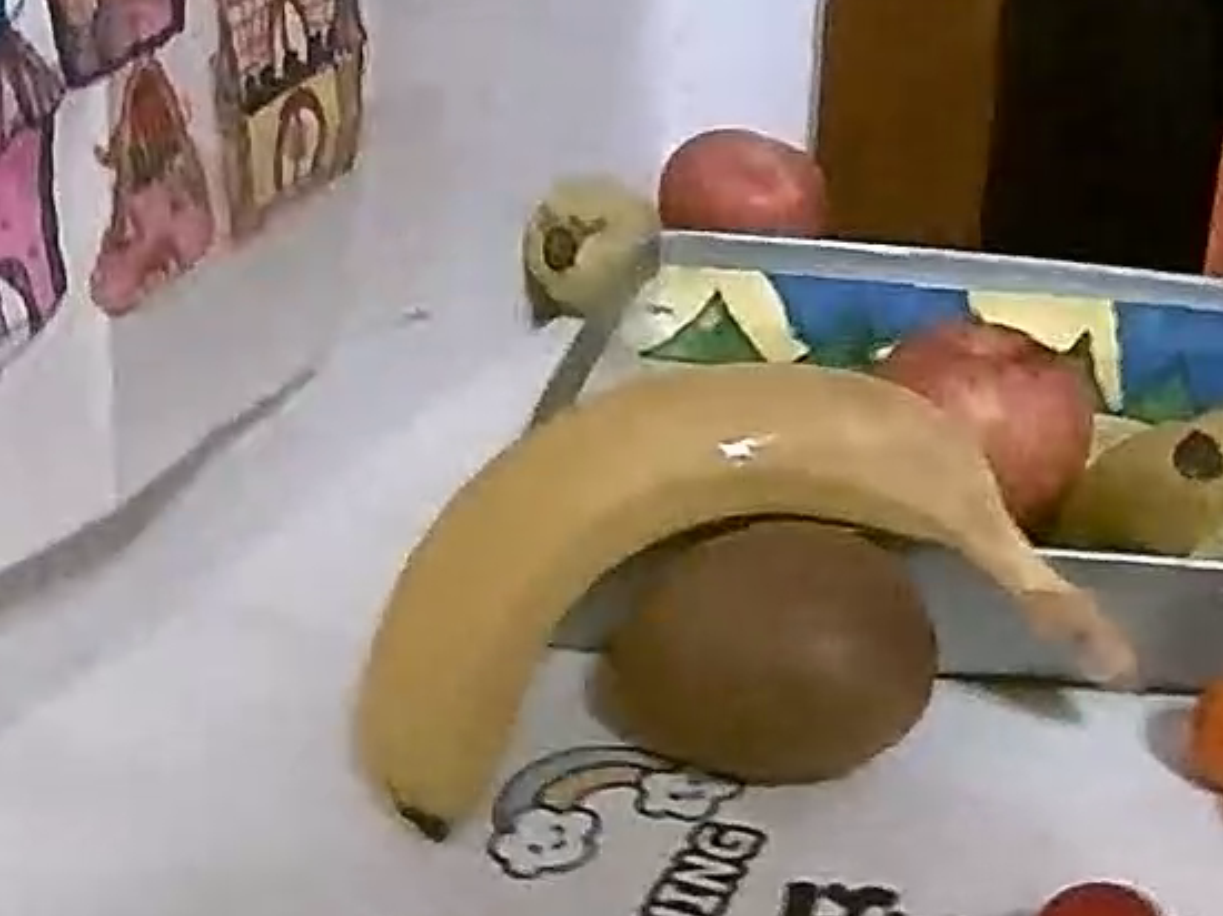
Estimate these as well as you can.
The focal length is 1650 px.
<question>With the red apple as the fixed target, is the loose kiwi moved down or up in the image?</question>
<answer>up</answer>
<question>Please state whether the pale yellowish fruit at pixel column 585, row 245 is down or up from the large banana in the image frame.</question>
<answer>up</answer>
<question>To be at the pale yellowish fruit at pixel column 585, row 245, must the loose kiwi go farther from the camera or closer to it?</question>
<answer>farther</answer>
